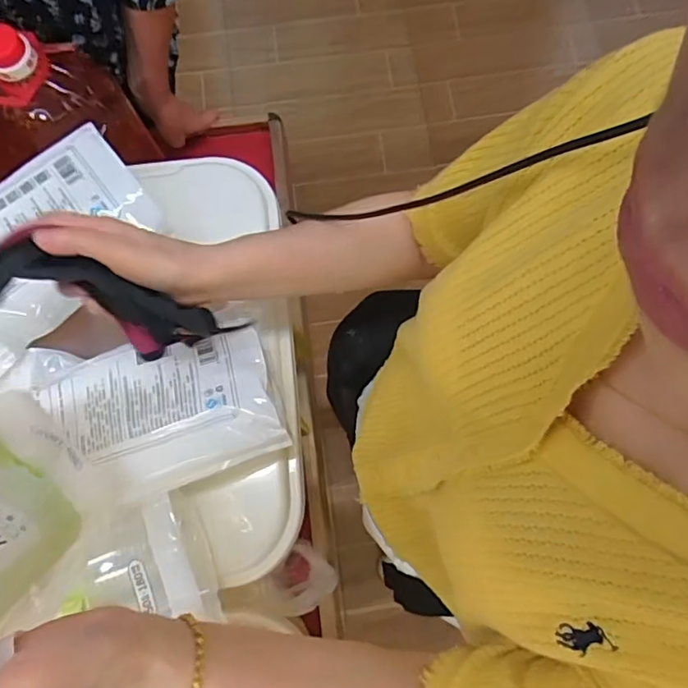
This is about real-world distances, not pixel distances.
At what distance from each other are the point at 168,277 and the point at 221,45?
1.744m

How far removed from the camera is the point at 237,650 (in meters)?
0.301

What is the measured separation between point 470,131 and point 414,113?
22.9 centimetres

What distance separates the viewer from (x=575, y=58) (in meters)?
1.699

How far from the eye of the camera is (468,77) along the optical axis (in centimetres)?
177.9

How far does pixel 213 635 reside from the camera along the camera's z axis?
302 mm

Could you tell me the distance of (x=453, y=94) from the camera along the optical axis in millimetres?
1765

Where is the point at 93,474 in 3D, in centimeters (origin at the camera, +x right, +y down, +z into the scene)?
(-20.1, 10.5, 44.3)

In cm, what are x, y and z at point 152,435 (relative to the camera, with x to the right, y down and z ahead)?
(-15.9, 7.6, 45.7)

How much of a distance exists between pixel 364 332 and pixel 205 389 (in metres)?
0.220

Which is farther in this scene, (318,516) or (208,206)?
(318,516)

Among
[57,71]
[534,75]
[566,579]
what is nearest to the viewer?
[566,579]

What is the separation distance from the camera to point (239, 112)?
1.803 metres

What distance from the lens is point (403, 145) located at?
1656 millimetres

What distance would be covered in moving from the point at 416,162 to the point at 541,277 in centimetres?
139.3

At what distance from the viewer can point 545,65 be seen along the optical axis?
5.543 feet

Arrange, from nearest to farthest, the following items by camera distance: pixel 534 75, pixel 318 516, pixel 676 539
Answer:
pixel 676 539, pixel 318 516, pixel 534 75

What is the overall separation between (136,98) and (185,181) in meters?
0.293

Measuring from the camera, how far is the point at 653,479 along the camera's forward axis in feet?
0.761

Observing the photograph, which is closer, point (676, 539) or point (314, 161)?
point (676, 539)

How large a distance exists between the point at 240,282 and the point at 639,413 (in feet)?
0.948

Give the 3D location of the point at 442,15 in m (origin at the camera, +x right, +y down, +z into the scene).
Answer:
(0.334, -1.110, 1.865)

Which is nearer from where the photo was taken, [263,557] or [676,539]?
[676,539]
